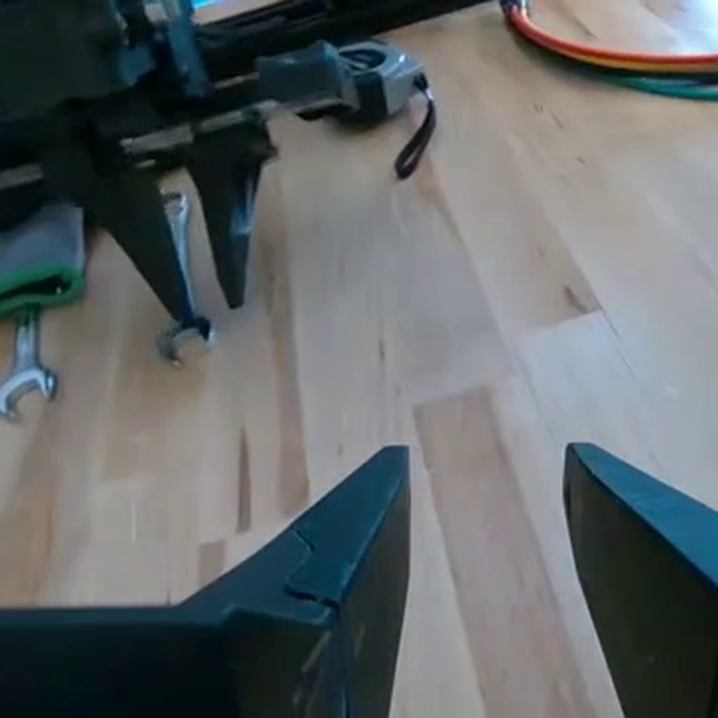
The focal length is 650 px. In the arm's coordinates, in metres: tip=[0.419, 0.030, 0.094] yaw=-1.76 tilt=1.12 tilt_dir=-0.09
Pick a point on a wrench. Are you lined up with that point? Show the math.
Wrench: at (30, 377)
Going straight down, the gripper lands at: (543, 668)
Gap right in the picture ≈ -0.229 m
Gap up in the picture ≈ 0.143 m
Picture right, in the arm's axes = (cos(yaw), sin(yaw)) = (cos(-1.76), sin(-1.76)) = (-0.188, -0.982)
Picture up, in the arm's axes = (-sin(yaw), cos(yaw)) = (0.982, -0.188)
Move = gap right · picture right + gap up · picture up = -0.229 · (-0.188, -0.982) + 0.143 · (0.982, -0.188) = (0.183, 0.198) m
Target = tip + move = (0.419, 0.030) + (0.183, 0.198) = (0.602, 0.228) m
Length of the move = √(0.183² + 0.198²) = 0.270 m
Lined up (within 0.02 m)? 0.270 ≥ 0.02, so no
